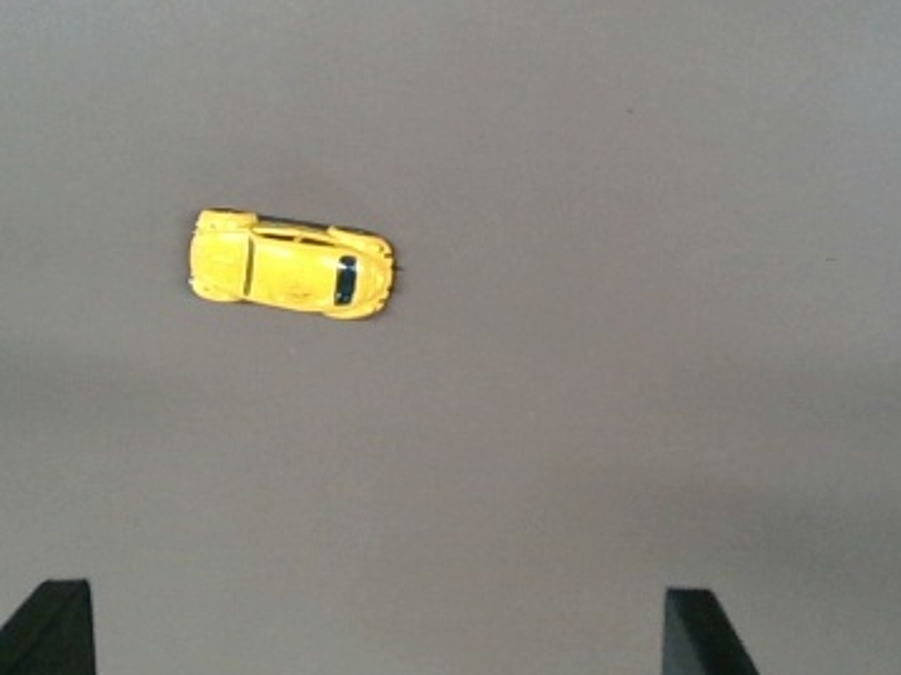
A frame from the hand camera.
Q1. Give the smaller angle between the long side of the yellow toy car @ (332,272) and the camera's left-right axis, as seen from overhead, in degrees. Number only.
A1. 8

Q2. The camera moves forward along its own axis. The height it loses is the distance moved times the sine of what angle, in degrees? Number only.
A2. 76

